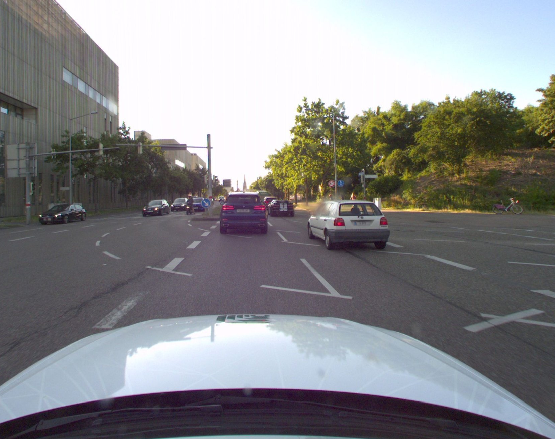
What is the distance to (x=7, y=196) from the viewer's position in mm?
29317

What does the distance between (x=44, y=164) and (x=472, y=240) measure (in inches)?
1659

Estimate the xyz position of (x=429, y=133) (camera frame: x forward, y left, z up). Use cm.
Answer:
(3496, -1526, 882)

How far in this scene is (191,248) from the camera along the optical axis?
9.55m

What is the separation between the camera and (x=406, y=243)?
10.8 meters

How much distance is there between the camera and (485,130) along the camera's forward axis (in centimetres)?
3184

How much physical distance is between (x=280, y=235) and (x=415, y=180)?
31151mm

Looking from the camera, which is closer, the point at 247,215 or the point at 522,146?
the point at 247,215

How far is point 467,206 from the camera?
28913 mm

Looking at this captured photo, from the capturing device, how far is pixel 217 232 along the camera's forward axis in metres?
13.8

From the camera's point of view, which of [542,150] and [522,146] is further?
[522,146]

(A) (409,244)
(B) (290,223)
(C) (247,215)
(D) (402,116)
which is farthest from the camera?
(D) (402,116)

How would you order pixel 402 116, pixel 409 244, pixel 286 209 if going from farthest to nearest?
pixel 402 116 > pixel 286 209 > pixel 409 244

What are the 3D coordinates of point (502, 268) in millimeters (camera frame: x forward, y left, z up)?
(7242, -4438, -925)

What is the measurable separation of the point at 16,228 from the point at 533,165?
43.8m

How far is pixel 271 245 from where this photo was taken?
10361 millimetres

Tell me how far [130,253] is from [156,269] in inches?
95.8

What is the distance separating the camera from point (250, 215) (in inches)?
486

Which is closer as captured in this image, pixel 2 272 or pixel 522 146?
pixel 2 272

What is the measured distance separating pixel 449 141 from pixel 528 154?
918 centimetres

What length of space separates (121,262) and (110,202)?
176ft

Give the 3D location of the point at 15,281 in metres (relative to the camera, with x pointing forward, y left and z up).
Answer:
(5.86, 5.13, -1.20)

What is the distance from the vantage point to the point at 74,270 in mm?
6771
